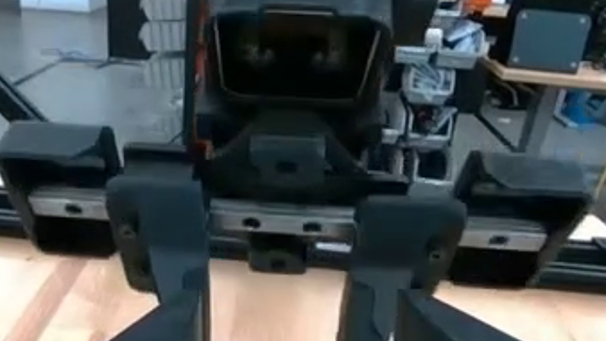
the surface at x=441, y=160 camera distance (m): 2.3
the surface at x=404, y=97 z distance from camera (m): 2.1
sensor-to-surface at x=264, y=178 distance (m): 0.2
